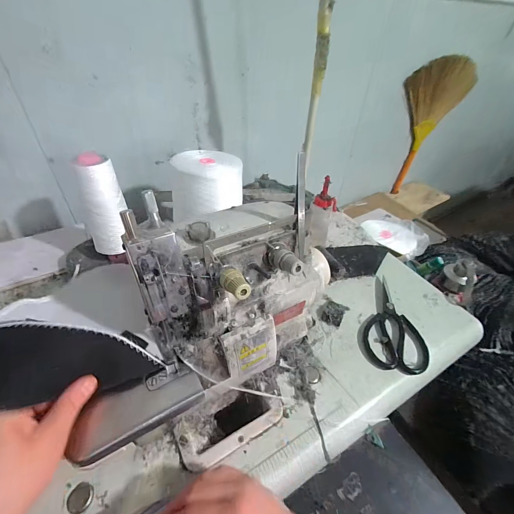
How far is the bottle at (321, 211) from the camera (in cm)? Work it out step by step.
Opposite edges: (330, 179), (310, 240)
Physical span: about 12.9 cm
Span in pixels = sqrt((330 - 310)^2 + (240 - 179)^2) = 64 px
Focal length: about 290 px
Distance = focal length * physical span / span in pixels = 290 * 12.9 / 64 = 58.5 cm
